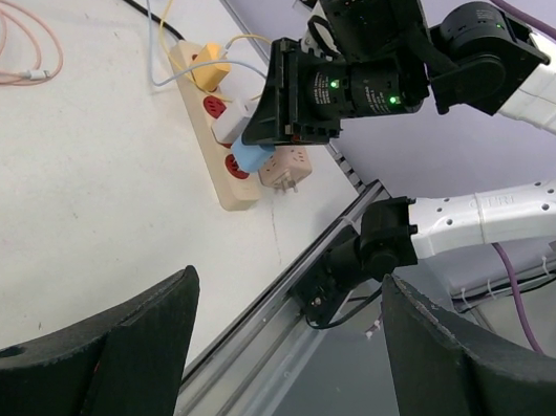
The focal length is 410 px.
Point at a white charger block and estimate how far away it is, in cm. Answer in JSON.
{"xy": [231, 124], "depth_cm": 50.1}
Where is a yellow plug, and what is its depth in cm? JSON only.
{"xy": [208, 77], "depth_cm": 52.8}
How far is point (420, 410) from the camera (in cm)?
10.0
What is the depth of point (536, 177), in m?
0.697
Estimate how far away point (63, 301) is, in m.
0.351
